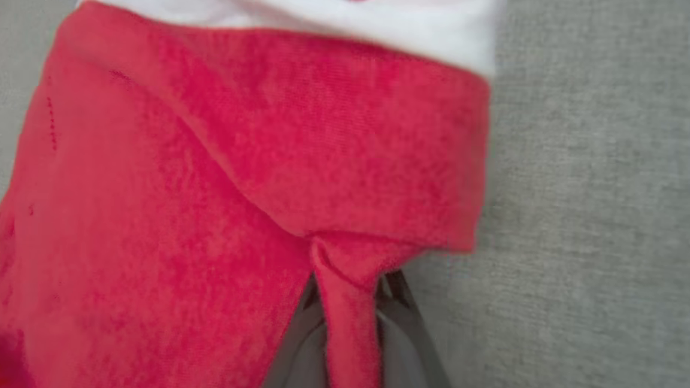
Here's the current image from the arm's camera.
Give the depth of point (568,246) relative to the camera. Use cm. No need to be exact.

9

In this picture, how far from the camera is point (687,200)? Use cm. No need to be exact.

8

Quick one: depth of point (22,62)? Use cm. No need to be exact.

26

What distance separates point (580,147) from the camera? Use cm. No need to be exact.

10

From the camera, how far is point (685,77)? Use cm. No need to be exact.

9

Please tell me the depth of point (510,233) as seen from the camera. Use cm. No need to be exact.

10

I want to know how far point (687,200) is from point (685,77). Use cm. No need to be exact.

3

